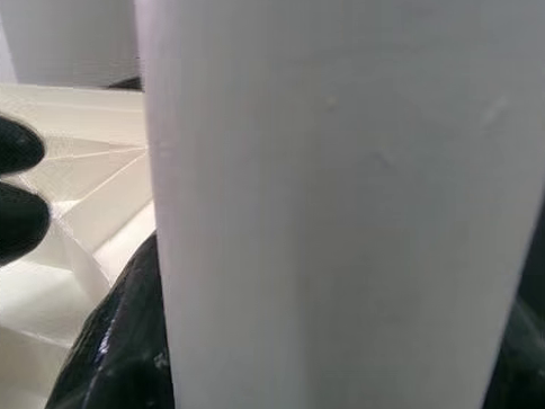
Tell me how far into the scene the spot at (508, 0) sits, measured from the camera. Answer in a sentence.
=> Relative to the camera, the spot at (508, 0) sits at a depth of 0.042 meters.
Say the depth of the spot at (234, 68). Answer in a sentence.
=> The distance between the camera and the spot at (234, 68) comes out to 0.046 meters.
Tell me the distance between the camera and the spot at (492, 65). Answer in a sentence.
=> Relative to the camera, the spot at (492, 65) sits at a depth of 0.045 meters.
